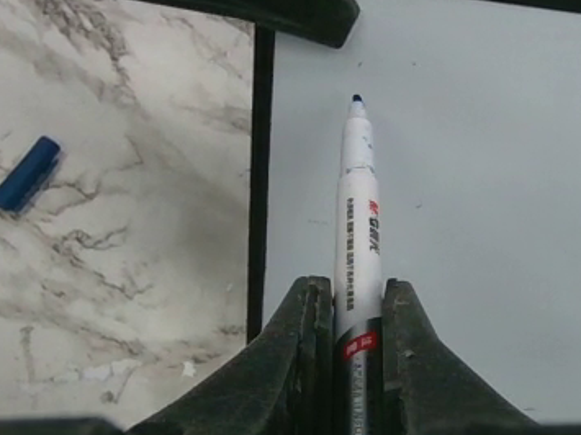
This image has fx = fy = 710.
Question: Find the depth of point (97, 334).
Answer: 351 mm

Question: Depth estimate for point (9, 108), please.
Answer: 382 mm

Question: Is point (138, 167) in excess of 250 mm from the lens? Answer yes or no.
Answer: yes

Question: Estimate the true distance between point (97, 334) and point (373, 115).
Answer: 199 mm

Question: Could you estimate how far point (239, 319) is from the camera?
Answer: 353 mm

Question: Need depth of point (185, 195) from the camera.
Answer: 370 mm

Question: Does point (373, 115) fall at a range of less than 110 mm from the camera? Answer yes or no.
Answer: no

Question: Depth reading at point (2, 345)?
Answer: 350 mm

